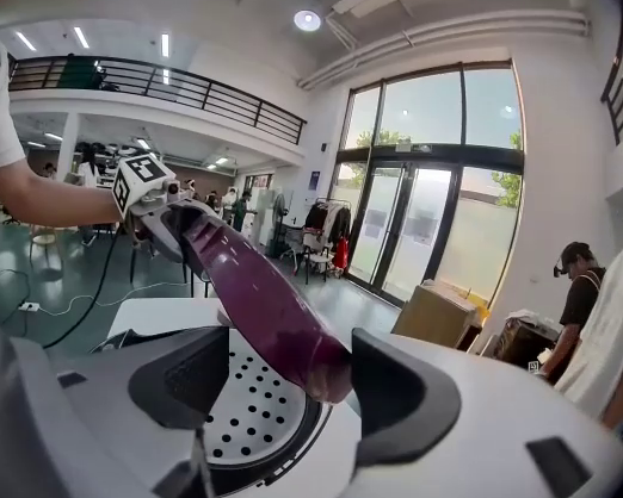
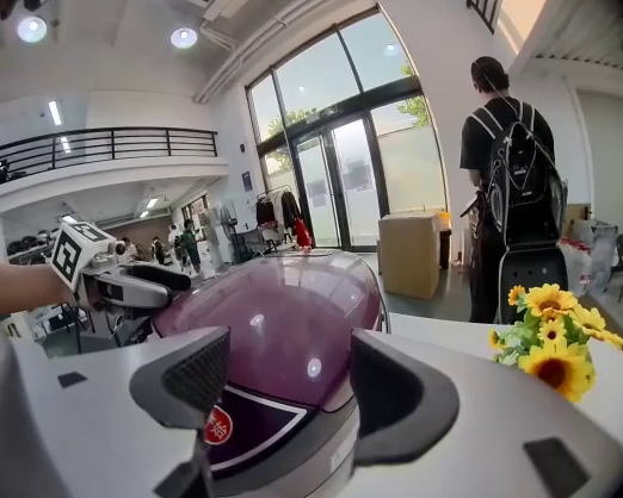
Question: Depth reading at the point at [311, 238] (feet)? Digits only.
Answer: 12.9

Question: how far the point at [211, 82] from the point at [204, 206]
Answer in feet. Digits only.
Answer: 12.5

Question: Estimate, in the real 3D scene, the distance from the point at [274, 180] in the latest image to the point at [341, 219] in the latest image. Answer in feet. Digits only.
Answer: 6.2

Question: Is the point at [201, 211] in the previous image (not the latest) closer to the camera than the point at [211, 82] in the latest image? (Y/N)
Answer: Y

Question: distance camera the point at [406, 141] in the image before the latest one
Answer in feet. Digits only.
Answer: 9.5

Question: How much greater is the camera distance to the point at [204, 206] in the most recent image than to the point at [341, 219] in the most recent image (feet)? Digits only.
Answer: 6.4

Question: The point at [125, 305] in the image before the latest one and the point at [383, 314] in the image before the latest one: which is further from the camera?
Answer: point at [383, 314] in the image before the latest one

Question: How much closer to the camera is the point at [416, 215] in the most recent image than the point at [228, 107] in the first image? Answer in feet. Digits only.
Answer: 4.8

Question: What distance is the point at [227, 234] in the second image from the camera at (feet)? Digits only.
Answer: 13.3

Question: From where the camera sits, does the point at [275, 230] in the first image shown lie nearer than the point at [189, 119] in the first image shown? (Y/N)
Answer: N

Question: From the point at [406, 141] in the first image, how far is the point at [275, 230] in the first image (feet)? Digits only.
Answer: 11.1

